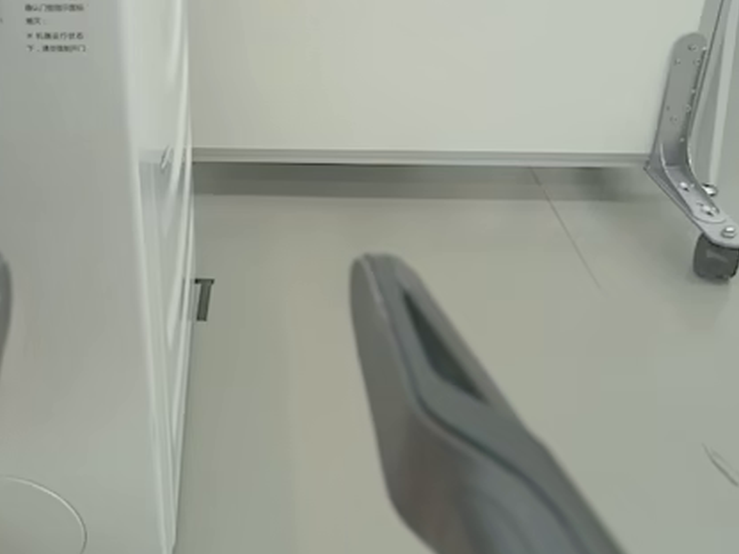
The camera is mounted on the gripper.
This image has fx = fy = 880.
What is the distance between the spot at pixel <55, 419> and the spot at pixel <656, 155>, measured point to point? I need it in millimeters. Answer in JSON.

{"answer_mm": 886}

does the spot at pixel <55, 419> sit closer to the lens than the spot at pixel <279, 93> does
Answer in JSON.

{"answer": true}

Which one's further back, the spot at pixel <656, 155> or the spot at pixel <201, 350>? Answer in JSON.

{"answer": "spot at pixel <656, 155>"}

Please report the distance between the lens and the spot at pixel <297, 231>. I need it in millimeters. Answer in JSON.

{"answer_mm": 1129}

